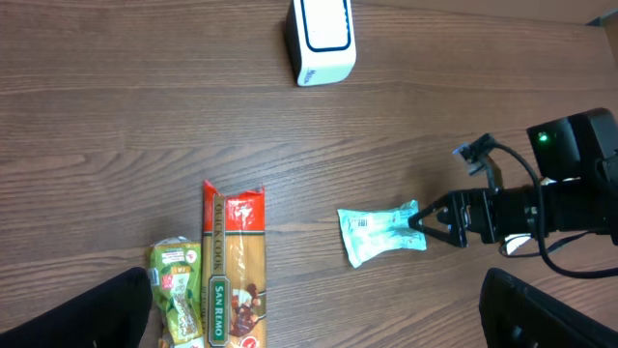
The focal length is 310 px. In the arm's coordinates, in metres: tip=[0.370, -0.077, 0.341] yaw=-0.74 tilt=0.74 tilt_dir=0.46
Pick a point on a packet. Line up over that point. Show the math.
Packet: pixel (233, 242)
Going straight down, the gripper lands at: (229, 256)
Gap right in the picture ≈ 0.004 m
Gap up in the picture ≈ 0.017 m
Picture right, in the arm's axes = (cos(yaw), sin(yaw)) = (cos(-0.74), sin(-0.74)) = (0.738, -0.674)
Picture up, in the arm's axes = (-sin(yaw), cos(yaw)) = (0.674, 0.738)
Move = gap right × picture right + gap up × picture up = 0.004 × (0.738, -0.674) + 0.017 × (0.674, 0.738) = (0.014, 0.010) m
Goal = tip + move = (0.370, -0.077) + (0.014, 0.010) = (0.384, -0.067) m
Length of the move = √(0.014² + 0.010²) = 0.017 m
Lined up to begin with (within 0.02 m)? 0.017 < 0.02, so yes
